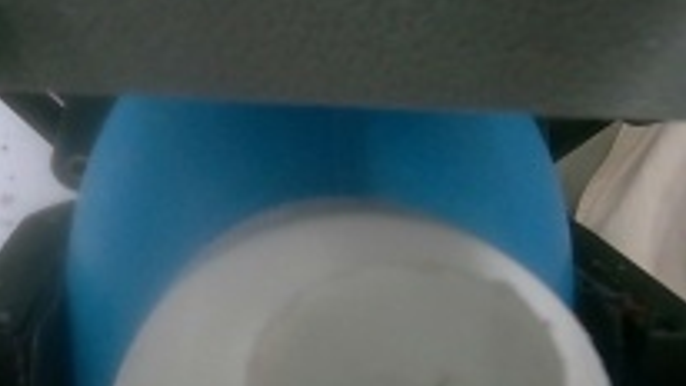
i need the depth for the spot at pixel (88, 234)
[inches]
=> Somewhere near 3.1 inches.
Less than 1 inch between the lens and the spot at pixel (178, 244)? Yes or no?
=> No
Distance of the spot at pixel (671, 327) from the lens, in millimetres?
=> It's about 82 millimetres away.
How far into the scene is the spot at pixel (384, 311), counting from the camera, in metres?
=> Approximately 0.058 metres.
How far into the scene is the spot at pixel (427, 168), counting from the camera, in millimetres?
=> The spot at pixel (427, 168) sits about 76 millimetres away.
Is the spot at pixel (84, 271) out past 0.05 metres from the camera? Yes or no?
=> Yes
